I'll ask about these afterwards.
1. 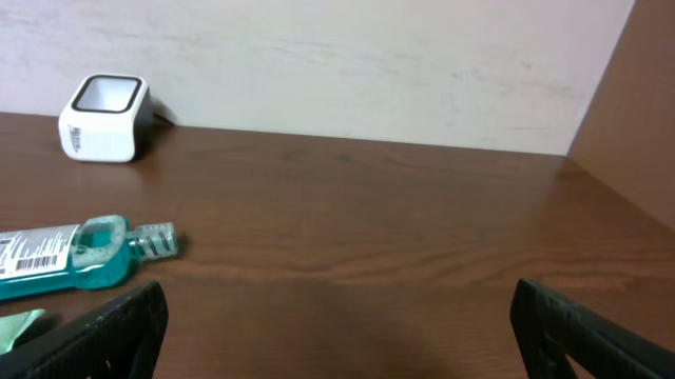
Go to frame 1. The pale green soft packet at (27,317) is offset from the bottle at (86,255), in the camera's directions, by 1.7 cm left, 3.5 cm down and 3.2 cm back.
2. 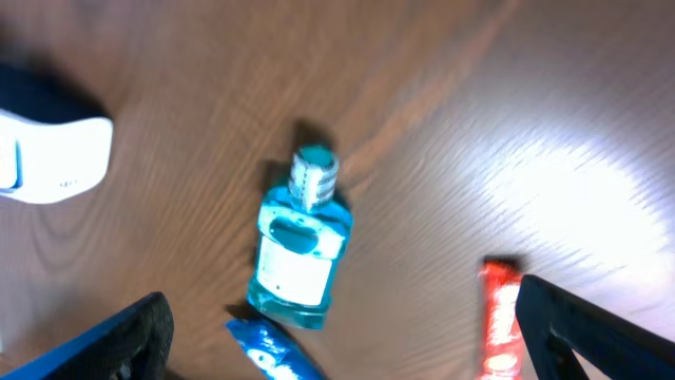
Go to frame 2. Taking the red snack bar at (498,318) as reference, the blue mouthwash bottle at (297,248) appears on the left side in the photo.
